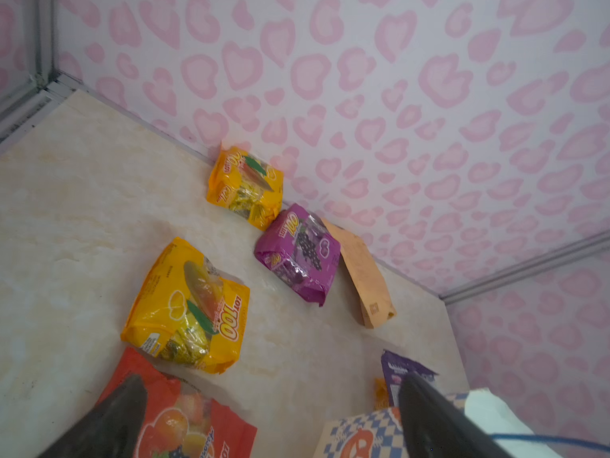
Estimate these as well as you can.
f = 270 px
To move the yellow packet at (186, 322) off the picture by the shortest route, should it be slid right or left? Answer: left
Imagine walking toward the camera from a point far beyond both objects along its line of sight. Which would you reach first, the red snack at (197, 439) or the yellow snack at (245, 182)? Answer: the yellow snack
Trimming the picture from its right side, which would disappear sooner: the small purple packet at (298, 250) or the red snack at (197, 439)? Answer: the small purple packet
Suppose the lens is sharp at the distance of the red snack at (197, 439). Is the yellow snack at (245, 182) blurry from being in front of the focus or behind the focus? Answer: behind the focus
